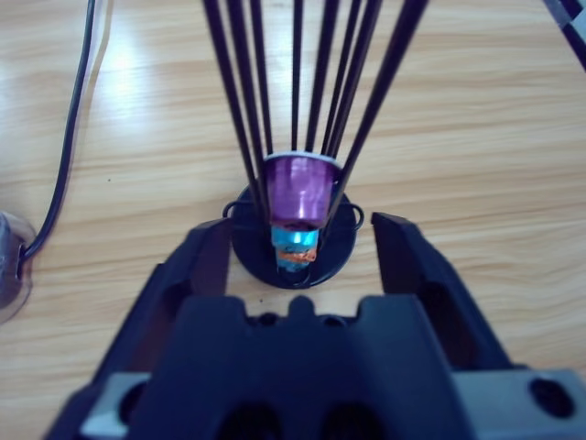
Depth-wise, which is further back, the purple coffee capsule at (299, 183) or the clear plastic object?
The clear plastic object.
